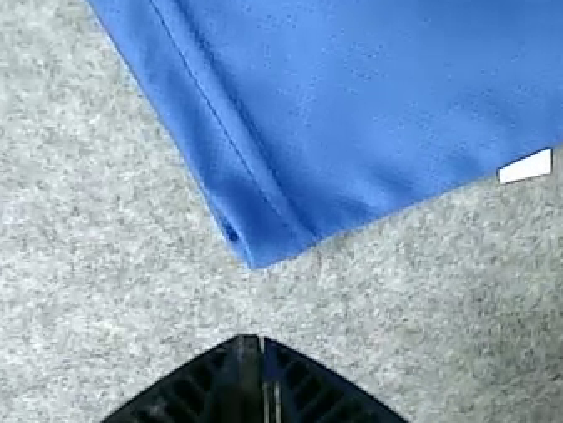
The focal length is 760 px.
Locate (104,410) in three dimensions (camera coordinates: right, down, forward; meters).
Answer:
(-0.056, 0.063, 0.240)

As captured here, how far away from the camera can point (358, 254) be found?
215mm

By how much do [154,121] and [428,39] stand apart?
0.073 meters

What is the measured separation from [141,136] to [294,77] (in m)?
0.044

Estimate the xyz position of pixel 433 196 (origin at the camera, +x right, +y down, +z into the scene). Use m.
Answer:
(0.042, -0.004, 0.207)

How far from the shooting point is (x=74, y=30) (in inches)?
7.51

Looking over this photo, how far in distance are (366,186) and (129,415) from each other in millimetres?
114

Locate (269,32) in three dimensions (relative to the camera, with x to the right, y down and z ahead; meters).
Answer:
(-0.003, -0.044, 0.189)

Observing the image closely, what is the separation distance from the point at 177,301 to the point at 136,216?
1.15 inches

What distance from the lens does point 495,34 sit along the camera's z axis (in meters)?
0.188

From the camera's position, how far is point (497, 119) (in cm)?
19.6

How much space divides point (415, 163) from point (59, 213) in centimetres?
9.9

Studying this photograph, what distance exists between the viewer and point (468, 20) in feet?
0.613

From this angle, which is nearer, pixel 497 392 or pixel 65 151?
pixel 65 151

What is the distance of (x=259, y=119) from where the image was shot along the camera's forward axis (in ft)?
0.651

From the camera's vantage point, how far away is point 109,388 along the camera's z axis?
0.775 feet

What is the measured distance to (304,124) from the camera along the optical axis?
0.653 ft

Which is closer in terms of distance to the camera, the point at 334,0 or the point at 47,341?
the point at 334,0

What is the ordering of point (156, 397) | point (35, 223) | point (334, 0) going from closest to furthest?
point (156, 397)
point (334, 0)
point (35, 223)

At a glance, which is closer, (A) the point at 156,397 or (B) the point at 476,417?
(A) the point at 156,397

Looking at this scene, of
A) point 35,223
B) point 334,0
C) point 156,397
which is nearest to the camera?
point 156,397

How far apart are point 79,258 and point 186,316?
35mm

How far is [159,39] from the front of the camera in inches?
7.51
